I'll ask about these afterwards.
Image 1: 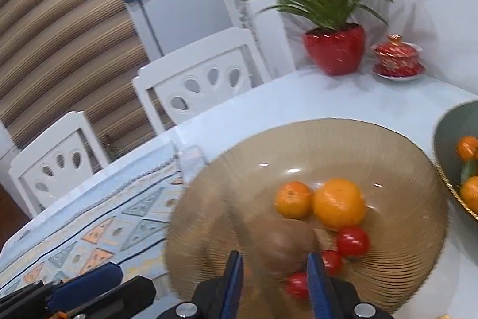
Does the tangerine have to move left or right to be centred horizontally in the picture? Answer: left
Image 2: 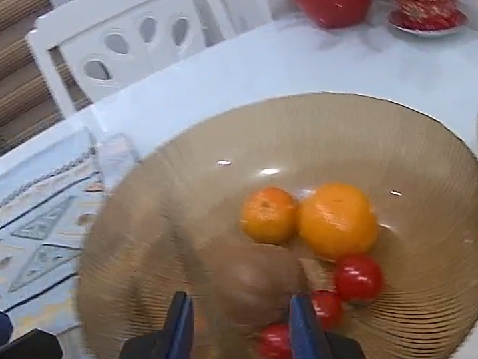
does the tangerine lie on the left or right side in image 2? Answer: right
